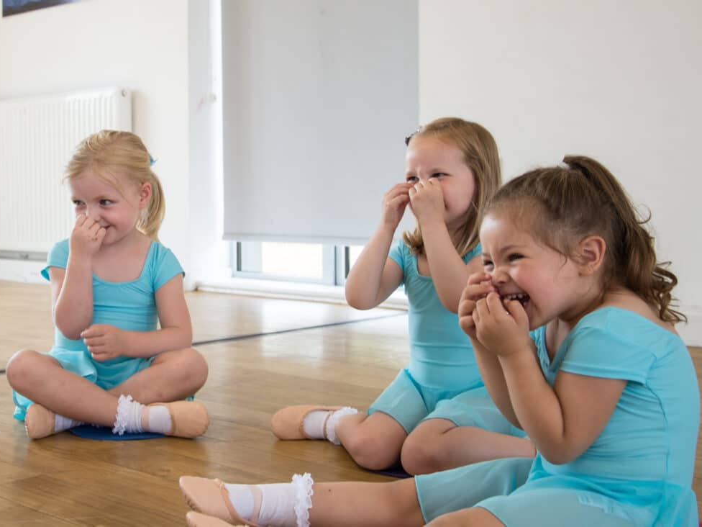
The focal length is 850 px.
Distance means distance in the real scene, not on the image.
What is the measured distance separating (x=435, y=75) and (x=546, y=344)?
7.76 ft

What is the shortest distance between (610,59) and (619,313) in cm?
211

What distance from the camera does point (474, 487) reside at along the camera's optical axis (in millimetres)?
1038

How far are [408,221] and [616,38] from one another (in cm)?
110

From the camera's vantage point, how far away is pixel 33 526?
1.11 metres

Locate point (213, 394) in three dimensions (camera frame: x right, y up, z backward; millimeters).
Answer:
(-314, -301, -1958)

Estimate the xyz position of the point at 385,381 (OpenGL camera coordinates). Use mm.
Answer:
(86, -292, -2103)

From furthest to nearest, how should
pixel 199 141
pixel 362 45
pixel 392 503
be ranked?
pixel 199 141 → pixel 362 45 → pixel 392 503

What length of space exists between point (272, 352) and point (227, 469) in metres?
1.15

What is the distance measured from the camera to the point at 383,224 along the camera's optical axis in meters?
1.49

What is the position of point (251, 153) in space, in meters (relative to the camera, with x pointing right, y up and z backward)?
(-0.48, 0.53, -4.14)

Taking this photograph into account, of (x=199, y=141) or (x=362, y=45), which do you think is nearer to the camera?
(x=362, y=45)

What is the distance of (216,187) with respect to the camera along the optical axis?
4.38 meters

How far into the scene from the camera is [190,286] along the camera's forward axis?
14.4 feet

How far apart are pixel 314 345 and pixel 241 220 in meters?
1.69

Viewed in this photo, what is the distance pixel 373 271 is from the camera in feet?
4.93

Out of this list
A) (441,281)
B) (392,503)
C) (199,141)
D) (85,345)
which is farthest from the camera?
(199,141)

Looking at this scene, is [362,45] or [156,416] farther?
[362,45]

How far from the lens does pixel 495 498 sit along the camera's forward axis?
0.91m

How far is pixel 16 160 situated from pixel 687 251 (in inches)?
147

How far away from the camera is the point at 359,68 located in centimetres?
364

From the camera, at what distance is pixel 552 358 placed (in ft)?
3.33
